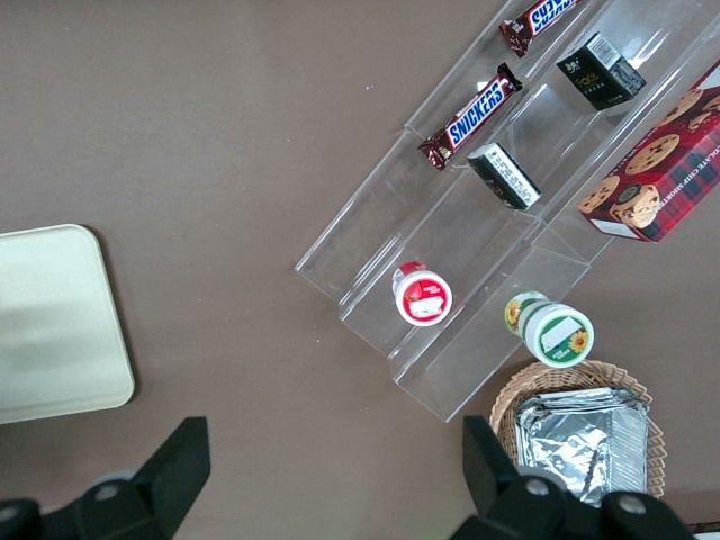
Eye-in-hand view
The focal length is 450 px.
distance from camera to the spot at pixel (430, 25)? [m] 0.55
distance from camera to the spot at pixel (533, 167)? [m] 0.57
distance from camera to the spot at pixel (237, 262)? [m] 0.59
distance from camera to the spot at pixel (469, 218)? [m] 0.59
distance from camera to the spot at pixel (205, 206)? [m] 0.58
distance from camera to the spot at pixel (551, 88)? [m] 0.55
